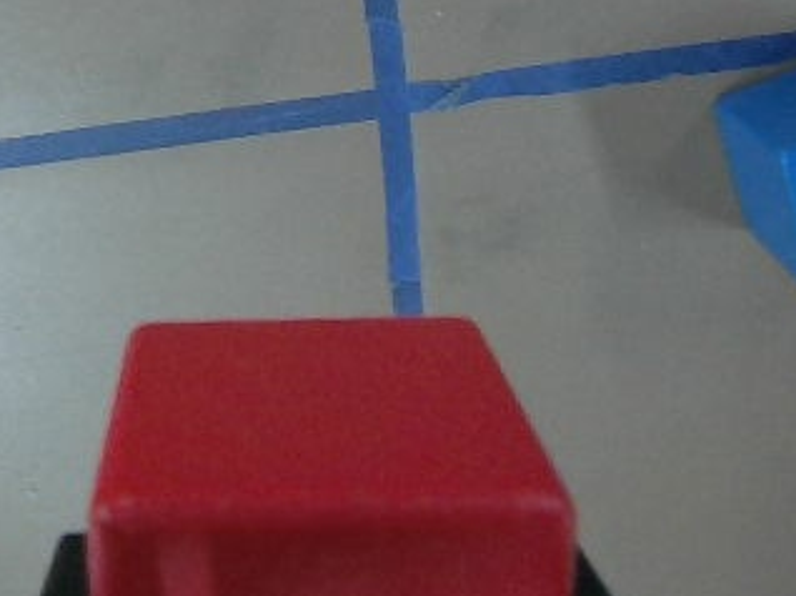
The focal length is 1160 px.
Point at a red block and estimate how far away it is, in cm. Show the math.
Position in the image: (334, 537)
Edges: (91, 547), (574, 547)
Size in pixels = 574 − 91 = 483 px
Physical size ≈ 5.0 cm
Distance from the camera = focal length × physical size ÷ size in pixels = 1160 × 5.0 ÷ 483 = 12.0 cm
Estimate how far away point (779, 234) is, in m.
0.34
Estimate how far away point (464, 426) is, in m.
0.13
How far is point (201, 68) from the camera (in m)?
0.36
